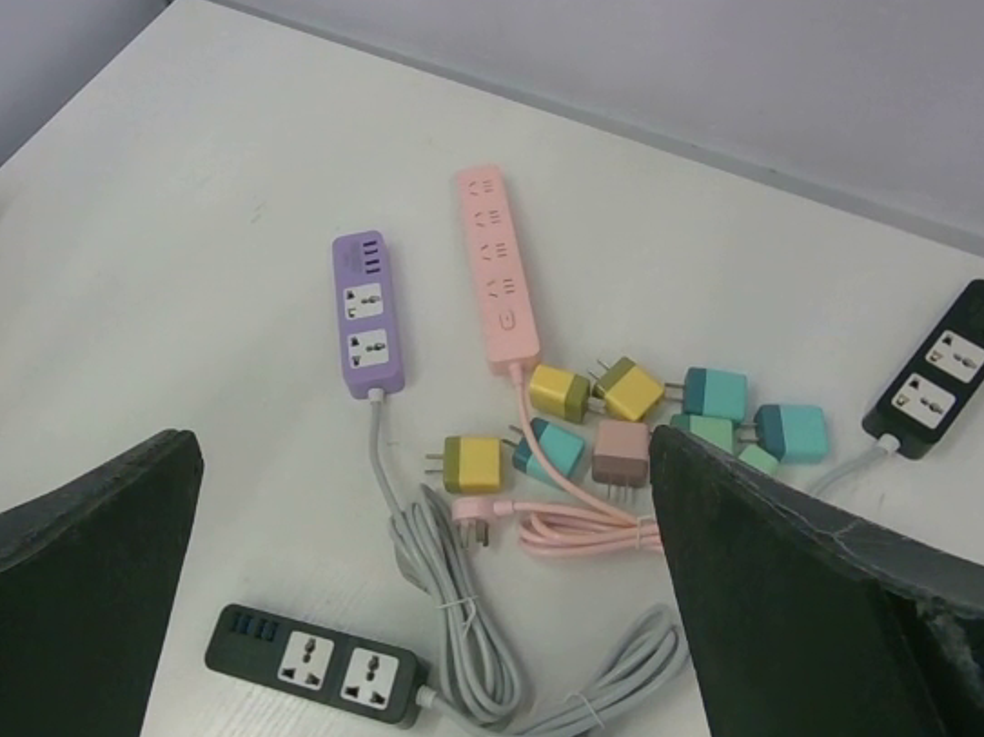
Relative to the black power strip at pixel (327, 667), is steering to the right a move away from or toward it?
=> Away from
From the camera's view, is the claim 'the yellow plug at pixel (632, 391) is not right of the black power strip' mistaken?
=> Yes
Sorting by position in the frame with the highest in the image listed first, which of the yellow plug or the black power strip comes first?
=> The yellow plug
